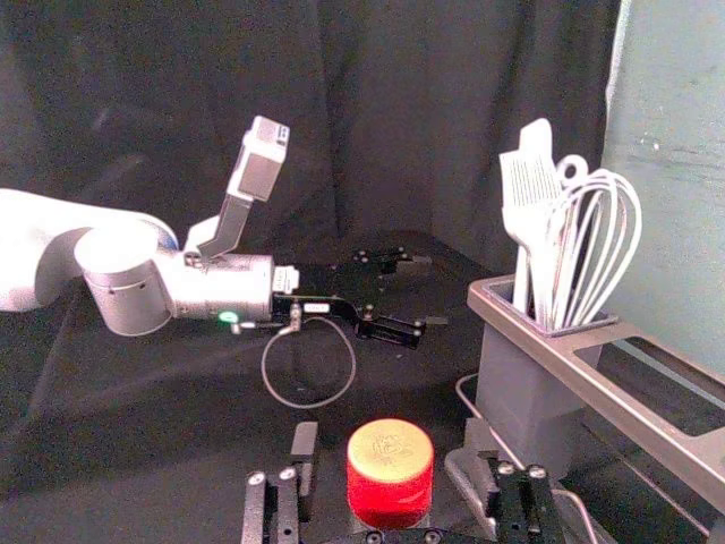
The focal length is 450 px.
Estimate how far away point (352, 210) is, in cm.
84.6
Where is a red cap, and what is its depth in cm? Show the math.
Position in the image: (391, 474)
Edges: (346, 474), (433, 474)
Span in pixels = 433 − 346 = 87 px
Actual span ≈ 2.9 cm
Distance = focal length × actual span ÷ span in pixels = 450 × 2.9 ÷ 87 = 15.0 cm
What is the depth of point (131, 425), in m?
0.40
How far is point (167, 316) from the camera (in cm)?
38.2
